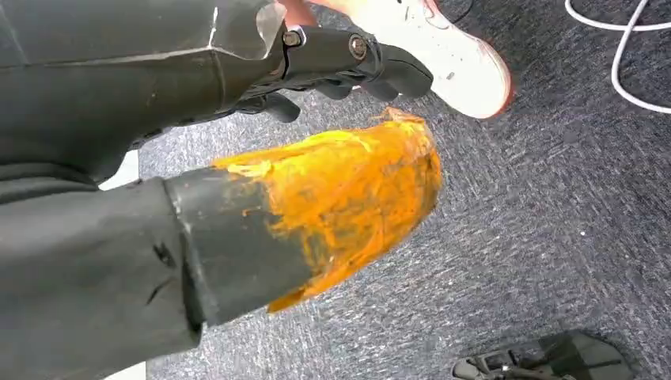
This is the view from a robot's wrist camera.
The distance between the lens and point (139, 166) is 143 centimetres.
The 3D distance between point (447, 203) and point (139, 166) comes to 134 centimetres.
Of point (633, 110) and point (447, 203), the more remote from the camera is point (447, 203).
Point (563, 327) appears at a camera distance of 48 centimetres.
From the viewpoint of this photo, point (591, 304) is 46 centimetres away.
The distance between the camera and point (503, 269) comes out to 54 centimetres.
